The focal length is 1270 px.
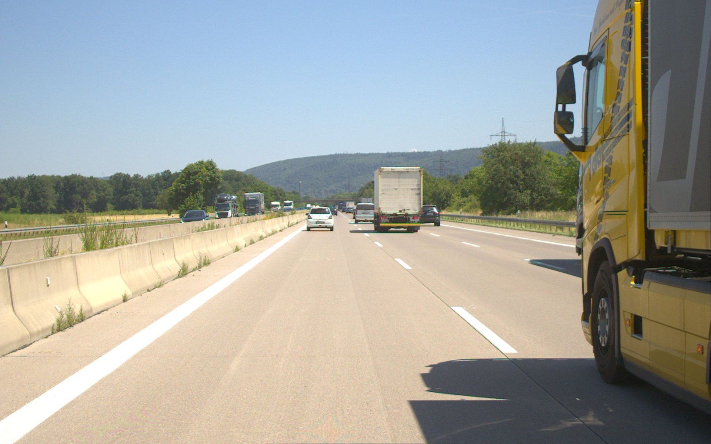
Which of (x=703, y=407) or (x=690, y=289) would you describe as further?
(x=690, y=289)

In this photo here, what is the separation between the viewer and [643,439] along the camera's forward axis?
8.34 m

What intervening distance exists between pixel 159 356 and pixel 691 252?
6.16 meters

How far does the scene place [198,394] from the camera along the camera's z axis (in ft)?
33.3

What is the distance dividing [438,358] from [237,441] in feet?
15.9

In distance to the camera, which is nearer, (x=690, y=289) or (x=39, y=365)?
(x=690, y=289)

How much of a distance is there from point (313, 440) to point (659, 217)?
3.03 metres

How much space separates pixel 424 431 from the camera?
28.0ft

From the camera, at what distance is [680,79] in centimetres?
849

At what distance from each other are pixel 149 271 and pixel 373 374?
11811 millimetres

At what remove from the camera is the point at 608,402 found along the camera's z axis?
9784 millimetres

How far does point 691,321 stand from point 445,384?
113 inches

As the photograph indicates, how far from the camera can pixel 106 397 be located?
10.00 meters

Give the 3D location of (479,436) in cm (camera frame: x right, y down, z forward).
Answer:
(84, 144, 840)

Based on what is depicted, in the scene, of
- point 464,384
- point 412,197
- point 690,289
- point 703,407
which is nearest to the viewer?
point 703,407

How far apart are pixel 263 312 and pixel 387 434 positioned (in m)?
9.61

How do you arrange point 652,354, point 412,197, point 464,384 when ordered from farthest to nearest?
point 412,197, point 464,384, point 652,354

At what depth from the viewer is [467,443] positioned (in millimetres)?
8152

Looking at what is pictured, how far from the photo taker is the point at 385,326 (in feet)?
52.1

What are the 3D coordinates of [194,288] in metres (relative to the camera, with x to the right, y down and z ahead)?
(-2.84, 1.27, 22.75)

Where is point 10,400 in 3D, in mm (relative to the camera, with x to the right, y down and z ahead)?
(-2657, 1412, 9841)

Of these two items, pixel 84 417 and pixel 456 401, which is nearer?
pixel 84 417

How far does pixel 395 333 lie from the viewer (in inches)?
592
